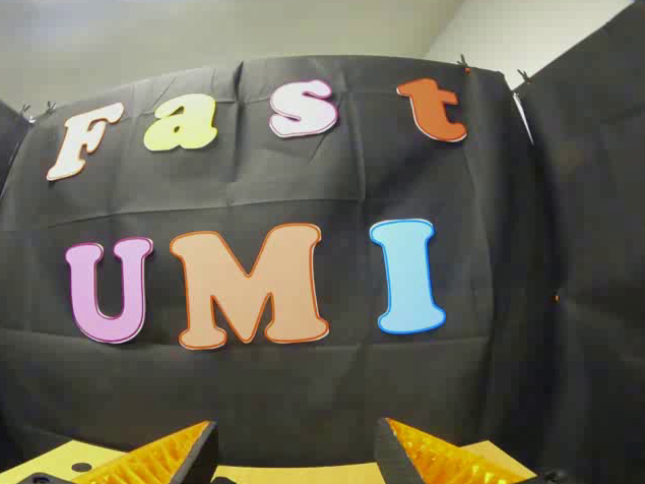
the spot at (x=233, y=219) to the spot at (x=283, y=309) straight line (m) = 0.275
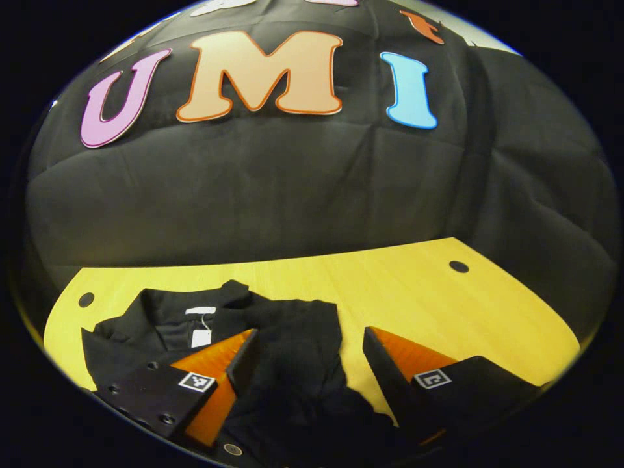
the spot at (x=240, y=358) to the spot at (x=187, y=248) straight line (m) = 0.404
